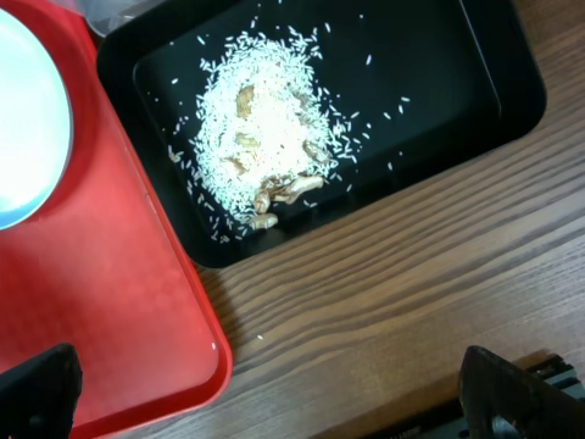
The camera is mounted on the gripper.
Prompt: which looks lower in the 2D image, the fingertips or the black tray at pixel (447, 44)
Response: the fingertips

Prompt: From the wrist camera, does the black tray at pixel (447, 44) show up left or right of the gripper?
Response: right

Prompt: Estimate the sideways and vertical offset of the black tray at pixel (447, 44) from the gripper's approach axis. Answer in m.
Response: 0.13 m right, 0.07 m up

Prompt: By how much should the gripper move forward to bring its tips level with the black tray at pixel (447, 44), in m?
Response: 0.24 m

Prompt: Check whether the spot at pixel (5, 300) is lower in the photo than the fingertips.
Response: no

